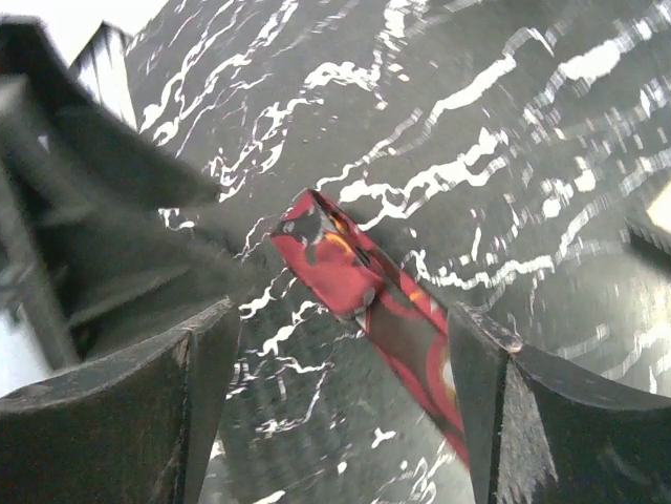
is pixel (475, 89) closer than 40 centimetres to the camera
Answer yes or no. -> Yes.
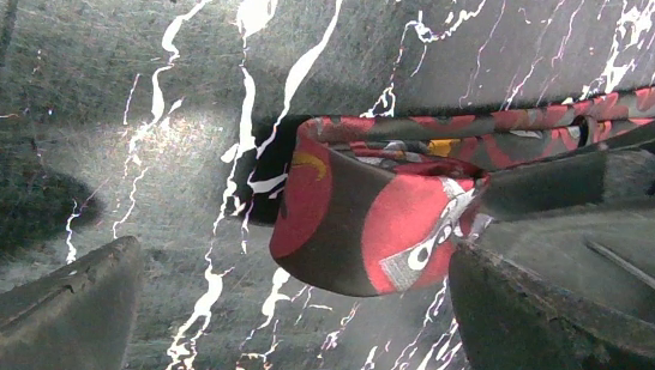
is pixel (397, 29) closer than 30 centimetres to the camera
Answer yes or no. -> Yes.
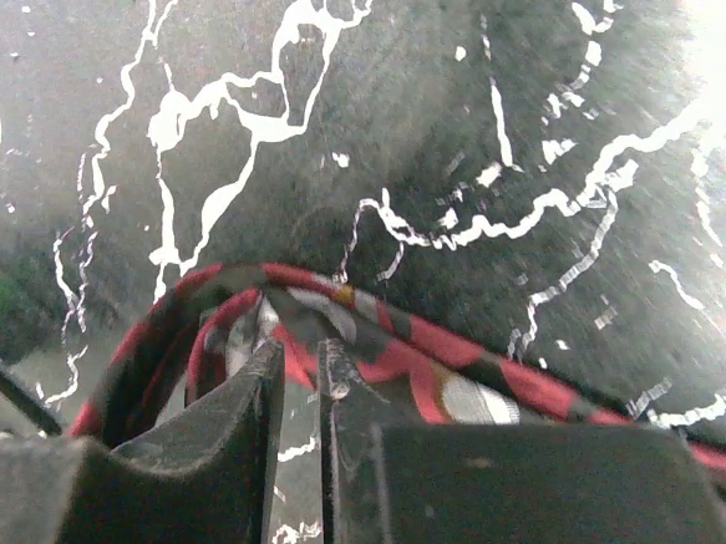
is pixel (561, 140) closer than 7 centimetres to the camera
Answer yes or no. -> No.
